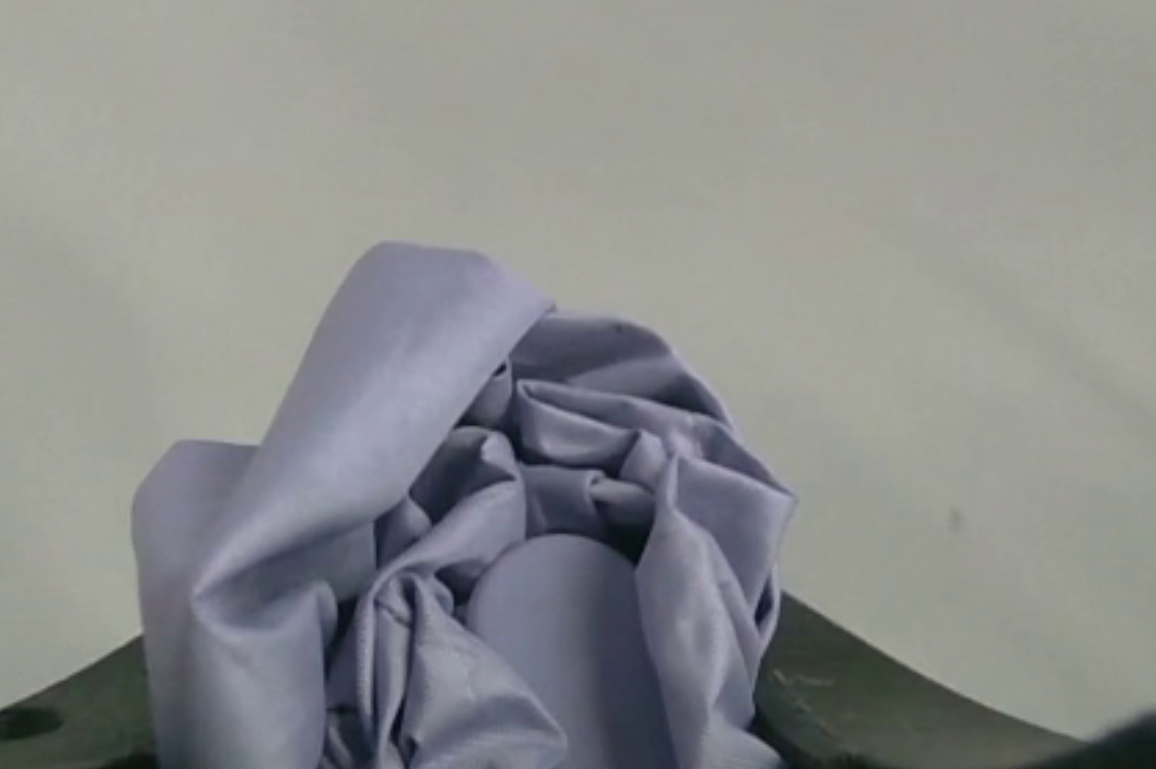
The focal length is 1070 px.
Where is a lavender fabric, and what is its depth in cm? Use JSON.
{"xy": [460, 621], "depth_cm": 9.1}
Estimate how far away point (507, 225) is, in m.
0.399
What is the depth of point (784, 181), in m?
0.426
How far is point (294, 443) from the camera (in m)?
0.084
